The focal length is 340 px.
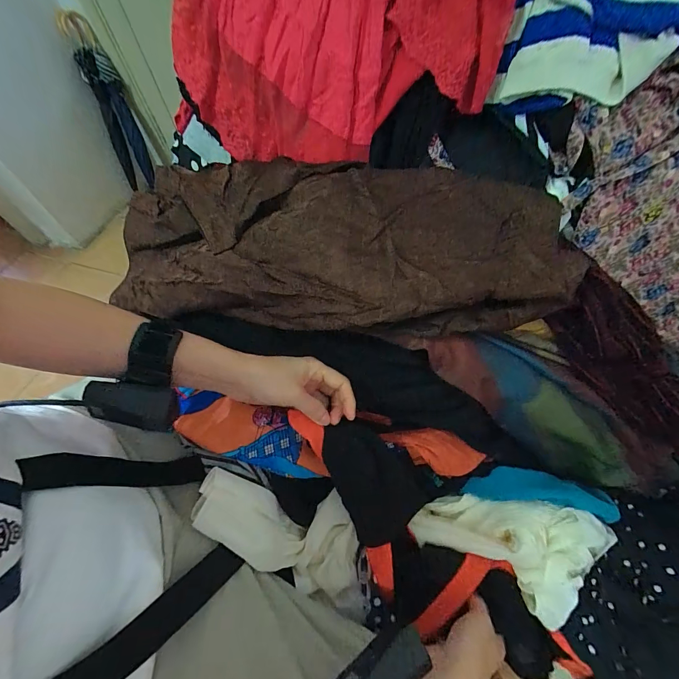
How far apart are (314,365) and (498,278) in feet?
0.64

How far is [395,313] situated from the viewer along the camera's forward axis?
32.0 cm

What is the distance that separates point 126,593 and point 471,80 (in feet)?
1.88

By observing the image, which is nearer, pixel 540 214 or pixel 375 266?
pixel 375 266

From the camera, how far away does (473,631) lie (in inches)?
11.91

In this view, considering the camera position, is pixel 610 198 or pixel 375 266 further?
pixel 610 198

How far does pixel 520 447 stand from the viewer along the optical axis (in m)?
0.40

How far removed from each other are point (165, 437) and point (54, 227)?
128.4cm

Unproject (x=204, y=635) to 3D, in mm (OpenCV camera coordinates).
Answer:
(-117, 256, 291)

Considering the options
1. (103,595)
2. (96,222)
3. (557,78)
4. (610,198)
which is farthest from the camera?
(96,222)

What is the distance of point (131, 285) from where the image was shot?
42.2 centimetres

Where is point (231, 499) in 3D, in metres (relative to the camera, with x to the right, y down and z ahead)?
(-0.114, 0.169, 0.356)

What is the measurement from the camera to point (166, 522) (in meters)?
0.33

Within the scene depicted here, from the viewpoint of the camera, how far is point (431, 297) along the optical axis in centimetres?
31.7

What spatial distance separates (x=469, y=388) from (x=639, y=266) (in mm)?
266

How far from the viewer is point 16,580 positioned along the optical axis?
21.0 centimetres

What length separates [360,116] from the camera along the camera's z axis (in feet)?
1.22

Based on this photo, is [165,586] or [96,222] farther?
[96,222]

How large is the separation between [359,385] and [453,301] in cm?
14.1

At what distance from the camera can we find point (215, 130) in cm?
41.5

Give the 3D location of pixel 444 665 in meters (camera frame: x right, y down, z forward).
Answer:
(0.087, 0.270, 0.279)

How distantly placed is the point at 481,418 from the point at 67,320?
40.5 cm

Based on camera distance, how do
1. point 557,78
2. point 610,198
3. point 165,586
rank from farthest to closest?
point 610,198 > point 557,78 > point 165,586
